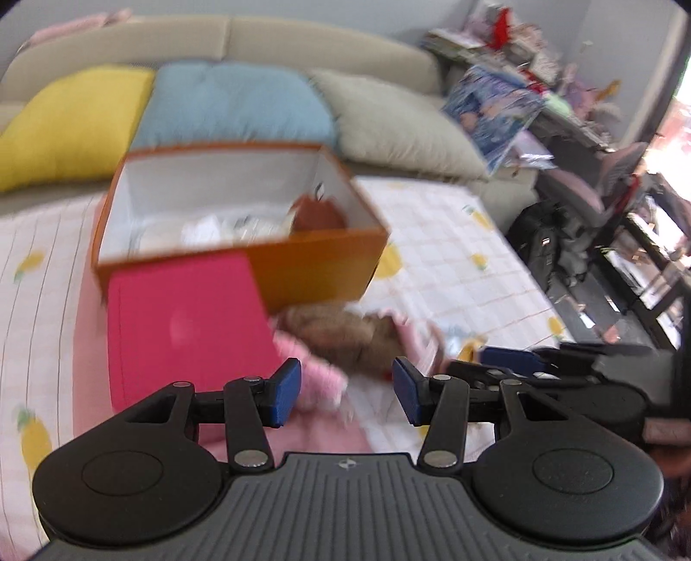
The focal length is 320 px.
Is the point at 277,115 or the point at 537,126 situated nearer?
the point at 277,115

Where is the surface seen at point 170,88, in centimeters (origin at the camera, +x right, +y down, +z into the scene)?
(-36.0, -40.9, 49.3)

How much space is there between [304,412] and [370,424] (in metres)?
0.07

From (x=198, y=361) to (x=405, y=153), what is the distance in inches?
23.79

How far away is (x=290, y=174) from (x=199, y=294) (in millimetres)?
297

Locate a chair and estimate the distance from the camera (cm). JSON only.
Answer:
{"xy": [605, 186], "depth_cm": 108.8}

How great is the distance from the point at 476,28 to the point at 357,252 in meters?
1.68

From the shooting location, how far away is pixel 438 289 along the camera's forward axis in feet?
1.51

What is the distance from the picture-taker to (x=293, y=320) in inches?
11.48

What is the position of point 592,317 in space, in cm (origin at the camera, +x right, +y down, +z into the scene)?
(142.5, 16.8, 145.9)

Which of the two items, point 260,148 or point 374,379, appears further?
point 260,148

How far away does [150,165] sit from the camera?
344 mm

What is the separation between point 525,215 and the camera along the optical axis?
0.93 m

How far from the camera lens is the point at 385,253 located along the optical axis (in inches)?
18.96

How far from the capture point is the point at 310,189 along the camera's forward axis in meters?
0.49

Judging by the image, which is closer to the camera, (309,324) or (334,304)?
(309,324)

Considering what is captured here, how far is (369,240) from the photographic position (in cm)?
31.8

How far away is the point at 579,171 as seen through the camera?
1523 millimetres
